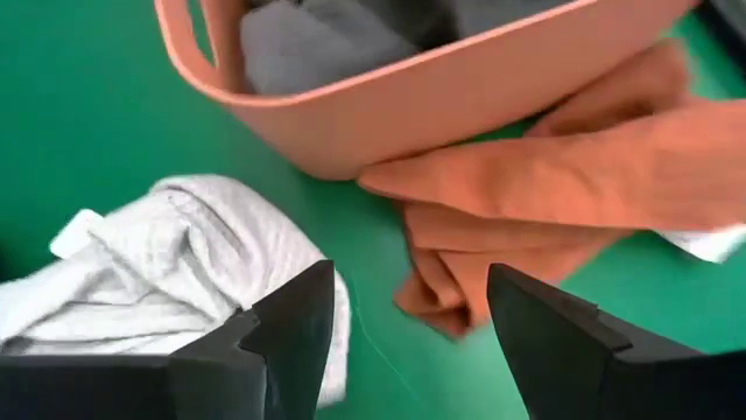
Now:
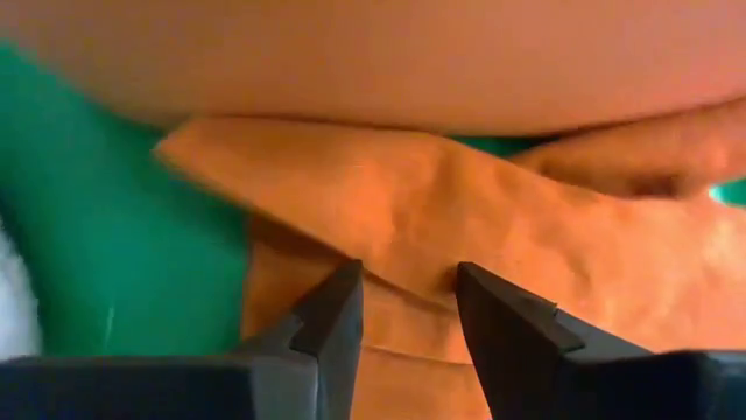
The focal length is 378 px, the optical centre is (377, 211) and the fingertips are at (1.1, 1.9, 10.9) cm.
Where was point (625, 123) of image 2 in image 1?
[597, 79]
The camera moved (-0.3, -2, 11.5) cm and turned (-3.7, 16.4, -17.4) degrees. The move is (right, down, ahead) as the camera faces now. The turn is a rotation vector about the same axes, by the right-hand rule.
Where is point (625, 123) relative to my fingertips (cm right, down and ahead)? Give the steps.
In image 1: (597, 79)
Lens distortion: small
With the camera's turn undone = (597, 79) rotated by (3.7, -16.4, 17.4) degrees = (502, 119)
Shift in x = 502 - 625 = -123 px
Pixels from centre = 502 - 377 = 125 px
Depth = (focal length * move right - pixels from centre * move ahead) / shift = (378 * (-0.3) - 125 * 11.5) / (-123) = (-113.4 - 1437.5) / (-123) = -1550.9 / (-123) = 12.6 cm
Right of the camera = (x - centre x) * depth / focal length = (625 - 377) * 12.6 / 378 = 8.3 cm
Down from the camera = (y - centre y) * depth / focal length = (123 - 211) * 12.6 / 378 = -2.9 cm
From the fingertips = (right, down, depth) - fingertips = (8.3, -2.9, 12.6) - (1.1, 1.9, 10.9) = (7.2, -4.8, 1.7) cm
Is that point where the fingertips would close? no
